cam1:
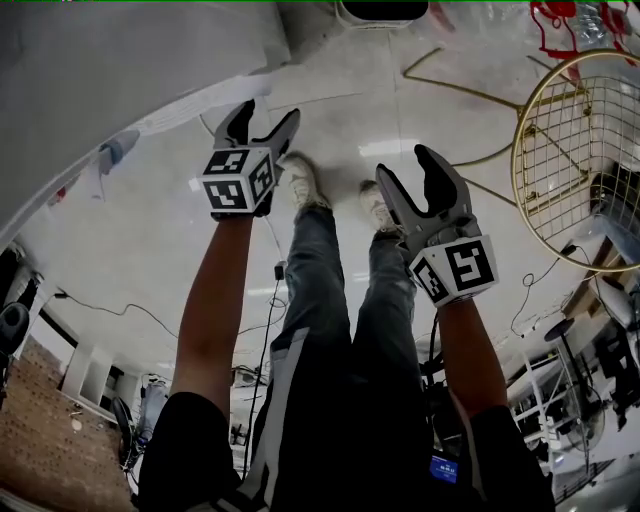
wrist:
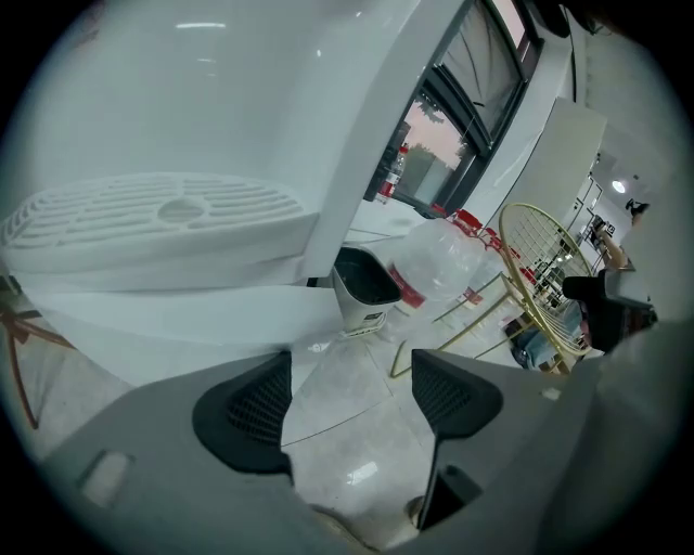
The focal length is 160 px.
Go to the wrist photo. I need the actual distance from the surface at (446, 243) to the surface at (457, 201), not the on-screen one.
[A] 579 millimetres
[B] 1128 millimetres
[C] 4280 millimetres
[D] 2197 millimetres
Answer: B
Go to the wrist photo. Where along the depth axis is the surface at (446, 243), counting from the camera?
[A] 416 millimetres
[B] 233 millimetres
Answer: A
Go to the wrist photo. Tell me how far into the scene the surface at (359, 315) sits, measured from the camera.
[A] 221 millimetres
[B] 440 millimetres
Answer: B
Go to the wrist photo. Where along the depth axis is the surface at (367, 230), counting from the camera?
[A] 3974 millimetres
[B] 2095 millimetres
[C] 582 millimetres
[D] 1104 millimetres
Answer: C
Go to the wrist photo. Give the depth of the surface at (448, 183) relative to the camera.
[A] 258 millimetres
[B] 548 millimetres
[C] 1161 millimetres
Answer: C
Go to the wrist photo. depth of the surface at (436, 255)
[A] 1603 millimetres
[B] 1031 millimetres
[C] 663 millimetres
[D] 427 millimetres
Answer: D
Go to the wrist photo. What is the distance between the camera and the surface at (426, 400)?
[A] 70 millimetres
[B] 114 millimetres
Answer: A
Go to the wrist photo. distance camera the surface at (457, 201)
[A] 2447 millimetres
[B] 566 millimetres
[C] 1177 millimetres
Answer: C
